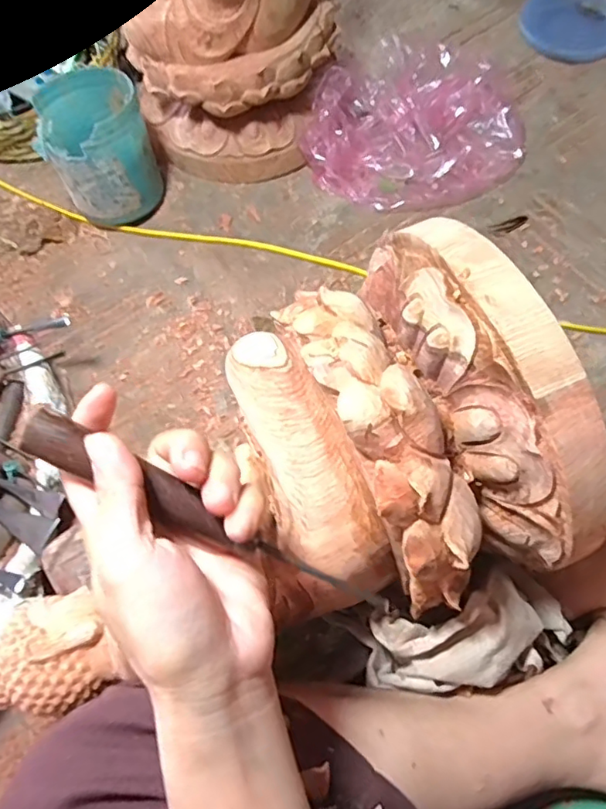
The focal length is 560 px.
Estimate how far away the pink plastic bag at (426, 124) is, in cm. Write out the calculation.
Endpoints: (301, 134), (525, 134)
Actual span ~ 26.5 cm
Span in pixels = 525 - 301 = 224 px
Distance from the camera = focal length * actual span / span in pixels = 560 * 26.5 / 224 = 66.2 cm
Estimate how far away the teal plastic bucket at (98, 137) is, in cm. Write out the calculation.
Endpoints: (71, 70), (118, 225)
Actual span ~ 18.4 cm
Span in pixels = sqrt((118 - 71)**2 + (225 - 70)**2) = 162 px
Distance from the camera = focal length * actual span / span in pixels = 560 * 18.4 / 162 = 63.6 cm
